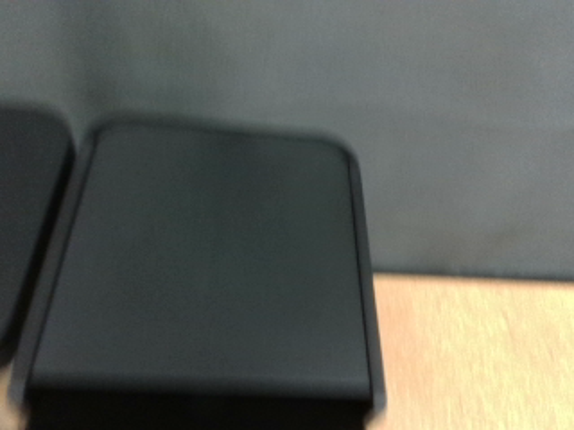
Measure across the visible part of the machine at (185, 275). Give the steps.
True size ≈ 11.3 cm
Edges: (60, 275), (370, 275)
Apparent size = 370 - 60 = 310 px
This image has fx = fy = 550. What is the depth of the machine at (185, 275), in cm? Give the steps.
Depth = focal length × true size / apparent size = 550 × 11.3 / 310 = 20.0 cm
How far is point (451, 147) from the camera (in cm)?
47.7
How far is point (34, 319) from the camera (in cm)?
18.1
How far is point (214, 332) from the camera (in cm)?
18.9
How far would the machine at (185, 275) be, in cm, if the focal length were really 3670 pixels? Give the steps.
Depth = focal length × true size / apparent size = 3670 × 11.3 / 310 = 133.8 cm
